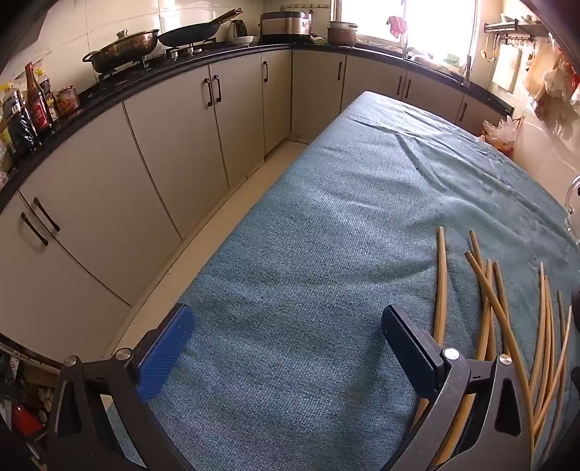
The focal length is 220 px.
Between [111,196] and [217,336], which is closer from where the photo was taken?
[217,336]

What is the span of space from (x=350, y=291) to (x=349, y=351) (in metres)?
0.04

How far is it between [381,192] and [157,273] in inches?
38.12

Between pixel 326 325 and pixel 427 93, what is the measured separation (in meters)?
1.43

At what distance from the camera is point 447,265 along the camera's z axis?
13.4cm

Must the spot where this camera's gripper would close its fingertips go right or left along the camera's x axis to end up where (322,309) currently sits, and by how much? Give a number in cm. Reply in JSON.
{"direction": "right", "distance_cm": 1.9}

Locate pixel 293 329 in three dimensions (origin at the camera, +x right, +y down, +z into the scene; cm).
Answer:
(0.3, 4.5, 10.8)

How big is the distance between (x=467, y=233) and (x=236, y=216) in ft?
3.56

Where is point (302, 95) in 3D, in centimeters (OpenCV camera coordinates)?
(10.1, -99.0, 128.5)

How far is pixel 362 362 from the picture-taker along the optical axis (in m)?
0.10

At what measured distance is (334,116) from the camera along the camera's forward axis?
131.2 cm

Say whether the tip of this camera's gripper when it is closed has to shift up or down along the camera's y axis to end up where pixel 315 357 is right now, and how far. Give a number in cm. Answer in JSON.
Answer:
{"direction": "down", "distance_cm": 2.3}

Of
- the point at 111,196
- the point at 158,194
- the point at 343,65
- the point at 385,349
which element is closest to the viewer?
the point at 385,349

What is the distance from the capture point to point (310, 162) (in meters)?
0.20

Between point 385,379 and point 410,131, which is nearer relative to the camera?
point 385,379

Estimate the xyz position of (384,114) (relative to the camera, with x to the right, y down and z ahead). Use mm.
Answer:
(160, -210, 302)

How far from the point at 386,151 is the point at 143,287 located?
0.97m

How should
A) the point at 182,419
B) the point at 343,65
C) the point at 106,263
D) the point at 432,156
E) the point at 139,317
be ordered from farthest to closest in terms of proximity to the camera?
the point at 343,65
the point at 139,317
the point at 106,263
the point at 432,156
the point at 182,419

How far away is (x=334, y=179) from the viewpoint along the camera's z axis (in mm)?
182

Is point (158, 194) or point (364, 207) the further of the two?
point (158, 194)

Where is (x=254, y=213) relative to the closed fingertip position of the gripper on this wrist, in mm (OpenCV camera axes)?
(-23, -54, 23)

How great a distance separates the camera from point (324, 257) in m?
0.14

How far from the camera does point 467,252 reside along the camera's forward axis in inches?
5.50

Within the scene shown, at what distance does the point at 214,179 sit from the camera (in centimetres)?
101.2

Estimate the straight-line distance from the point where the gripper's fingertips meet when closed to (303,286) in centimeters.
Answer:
1.5

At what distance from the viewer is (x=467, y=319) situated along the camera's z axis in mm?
108

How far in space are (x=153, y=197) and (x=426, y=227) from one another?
0.83m
